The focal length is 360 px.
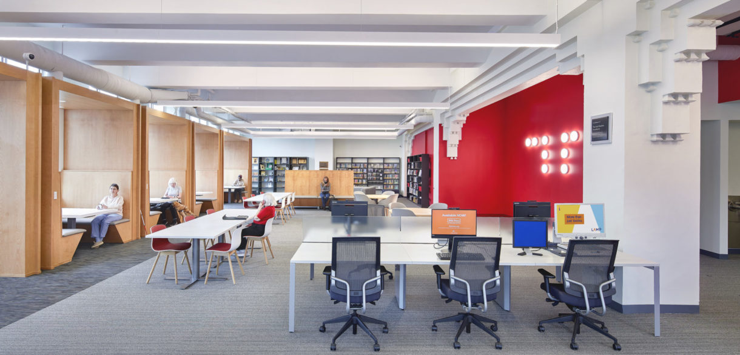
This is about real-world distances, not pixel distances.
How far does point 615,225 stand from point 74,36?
247 inches

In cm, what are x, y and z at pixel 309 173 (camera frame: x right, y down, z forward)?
(-239, -14, 1434)

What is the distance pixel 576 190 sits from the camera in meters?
7.32

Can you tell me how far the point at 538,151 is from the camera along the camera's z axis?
364 inches

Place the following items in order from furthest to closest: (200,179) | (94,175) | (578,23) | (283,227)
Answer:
(200,179) > (283,227) > (94,175) > (578,23)

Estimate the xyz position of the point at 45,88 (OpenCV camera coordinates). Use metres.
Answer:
(-4.89, -1.33, 5.46)

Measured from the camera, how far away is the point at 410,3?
4711 millimetres

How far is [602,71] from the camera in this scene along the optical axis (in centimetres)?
436

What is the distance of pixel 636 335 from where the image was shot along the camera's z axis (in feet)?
11.9

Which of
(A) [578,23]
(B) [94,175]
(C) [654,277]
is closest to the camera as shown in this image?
(C) [654,277]

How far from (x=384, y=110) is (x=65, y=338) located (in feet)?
29.9

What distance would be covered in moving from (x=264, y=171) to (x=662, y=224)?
61.3 feet

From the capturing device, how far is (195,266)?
206 inches

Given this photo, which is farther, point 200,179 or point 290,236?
point 200,179

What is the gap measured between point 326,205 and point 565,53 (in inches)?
414

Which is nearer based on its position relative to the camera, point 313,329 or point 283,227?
point 313,329

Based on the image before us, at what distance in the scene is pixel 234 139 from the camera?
628 inches

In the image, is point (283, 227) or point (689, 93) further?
point (283, 227)

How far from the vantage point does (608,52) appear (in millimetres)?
4242

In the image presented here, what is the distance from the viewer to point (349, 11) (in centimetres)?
467

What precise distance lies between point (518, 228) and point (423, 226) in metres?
1.32

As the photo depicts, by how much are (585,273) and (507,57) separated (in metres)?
3.77

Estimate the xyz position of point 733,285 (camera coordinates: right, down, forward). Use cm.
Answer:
(517, 154, 516)
